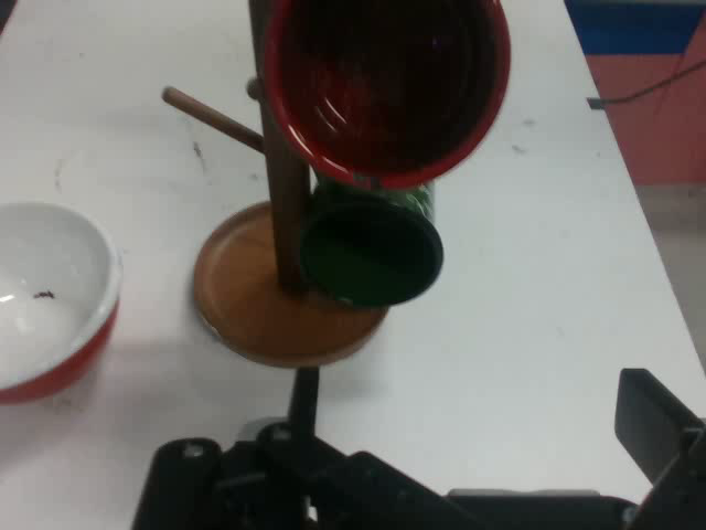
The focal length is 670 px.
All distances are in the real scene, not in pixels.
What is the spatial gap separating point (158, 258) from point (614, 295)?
13.85 inches

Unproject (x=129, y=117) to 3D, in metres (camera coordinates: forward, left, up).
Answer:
(0.619, 0.206, 0.135)

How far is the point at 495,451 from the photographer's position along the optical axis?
1.421 ft

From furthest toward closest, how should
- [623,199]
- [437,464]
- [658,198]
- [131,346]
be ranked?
[658,198] > [623,199] > [131,346] > [437,464]

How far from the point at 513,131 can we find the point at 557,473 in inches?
12.74

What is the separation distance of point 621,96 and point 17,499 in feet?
3.677

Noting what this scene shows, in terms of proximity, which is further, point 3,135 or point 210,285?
point 3,135

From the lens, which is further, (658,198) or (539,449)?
(658,198)

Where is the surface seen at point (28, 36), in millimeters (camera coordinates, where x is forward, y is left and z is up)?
(689, 333, 233)

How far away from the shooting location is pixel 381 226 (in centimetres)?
44.0

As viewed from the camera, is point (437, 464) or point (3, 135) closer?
point (437, 464)

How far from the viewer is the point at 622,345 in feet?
1.587

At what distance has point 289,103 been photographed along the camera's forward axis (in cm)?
30.2

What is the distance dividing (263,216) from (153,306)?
106 millimetres

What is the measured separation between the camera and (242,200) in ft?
1.841

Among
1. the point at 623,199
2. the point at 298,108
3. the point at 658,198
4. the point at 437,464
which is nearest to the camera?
the point at 298,108

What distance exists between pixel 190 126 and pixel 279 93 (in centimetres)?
35.5

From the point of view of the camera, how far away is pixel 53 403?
1.460 feet

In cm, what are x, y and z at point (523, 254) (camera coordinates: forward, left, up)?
(53.3, -13.5, 0.8)

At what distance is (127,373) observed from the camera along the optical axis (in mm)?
459

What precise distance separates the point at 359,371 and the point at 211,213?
0.189 meters

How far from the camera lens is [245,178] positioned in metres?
0.576

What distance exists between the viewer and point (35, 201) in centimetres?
45.6
